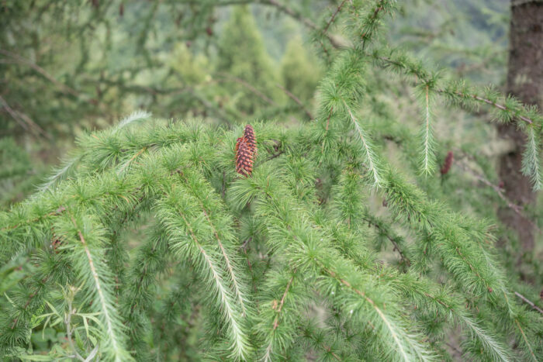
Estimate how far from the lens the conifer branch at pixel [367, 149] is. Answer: 52.1cm.
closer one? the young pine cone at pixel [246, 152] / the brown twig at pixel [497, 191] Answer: The young pine cone.
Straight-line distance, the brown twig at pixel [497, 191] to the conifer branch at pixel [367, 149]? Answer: 52.0cm.
